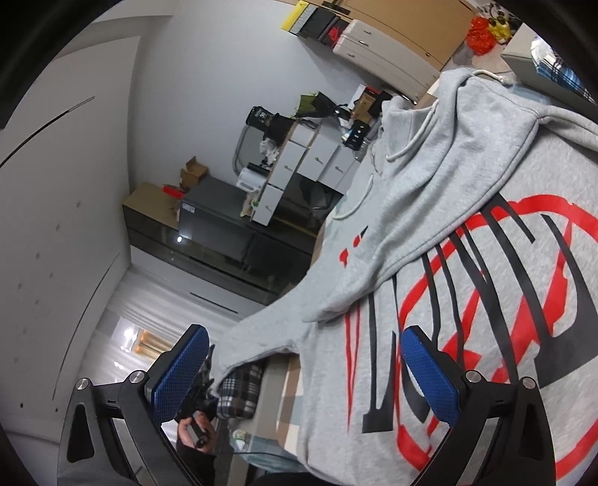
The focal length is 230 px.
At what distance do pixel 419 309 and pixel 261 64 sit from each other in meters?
1.992

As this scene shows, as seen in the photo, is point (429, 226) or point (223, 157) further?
point (223, 157)

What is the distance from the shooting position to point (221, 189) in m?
2.151

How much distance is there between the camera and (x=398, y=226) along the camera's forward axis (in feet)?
0.874

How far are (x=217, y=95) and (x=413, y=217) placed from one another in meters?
2.097

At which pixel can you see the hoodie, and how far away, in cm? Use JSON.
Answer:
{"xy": [467, 232], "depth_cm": 17.8}

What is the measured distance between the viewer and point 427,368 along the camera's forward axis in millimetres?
78

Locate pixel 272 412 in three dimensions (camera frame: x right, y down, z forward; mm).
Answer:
(-77, 347, 432)

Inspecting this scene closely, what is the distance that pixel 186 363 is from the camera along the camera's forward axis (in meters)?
0.078

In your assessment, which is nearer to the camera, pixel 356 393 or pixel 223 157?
pixel 356 393

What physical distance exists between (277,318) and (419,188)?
1.459ft

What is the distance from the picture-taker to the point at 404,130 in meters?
0.322

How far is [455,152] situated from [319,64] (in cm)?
171.4

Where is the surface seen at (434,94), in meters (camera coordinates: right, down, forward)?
(0.256, -0.329, 0.319)

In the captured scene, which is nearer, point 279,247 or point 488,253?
point 488,253

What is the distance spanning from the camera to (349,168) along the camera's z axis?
1503 mm

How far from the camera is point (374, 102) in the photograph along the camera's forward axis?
3.285 feet

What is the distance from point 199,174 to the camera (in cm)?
206.0
